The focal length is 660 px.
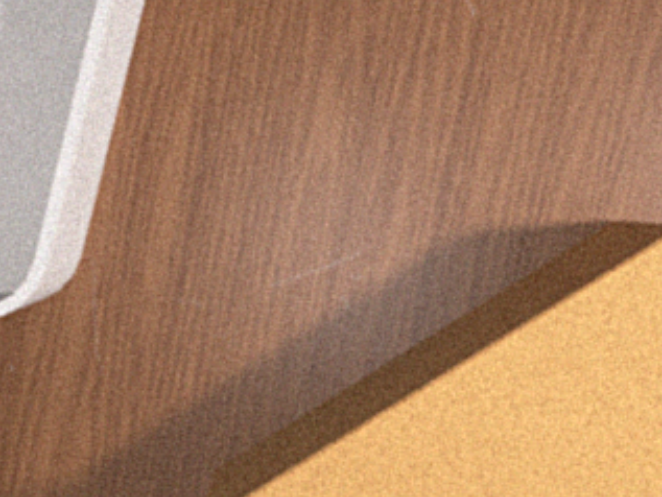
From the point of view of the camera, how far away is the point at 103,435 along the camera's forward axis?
221 mm

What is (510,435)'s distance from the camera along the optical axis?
0.184 meters

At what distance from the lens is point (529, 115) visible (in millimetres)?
218

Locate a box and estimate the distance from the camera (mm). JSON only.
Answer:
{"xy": [525, 454], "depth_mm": 185}

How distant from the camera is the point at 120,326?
21.8cm

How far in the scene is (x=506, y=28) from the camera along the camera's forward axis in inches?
8.47

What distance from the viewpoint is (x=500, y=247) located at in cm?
22.1

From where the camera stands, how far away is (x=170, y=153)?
21.4 centimetres

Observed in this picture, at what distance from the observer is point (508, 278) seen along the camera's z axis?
22.2 cm

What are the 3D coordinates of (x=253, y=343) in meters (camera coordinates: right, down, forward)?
(-0.026, 0.032, 0.220)

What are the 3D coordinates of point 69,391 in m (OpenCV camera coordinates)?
(-0.088, 0.048, 0.220)
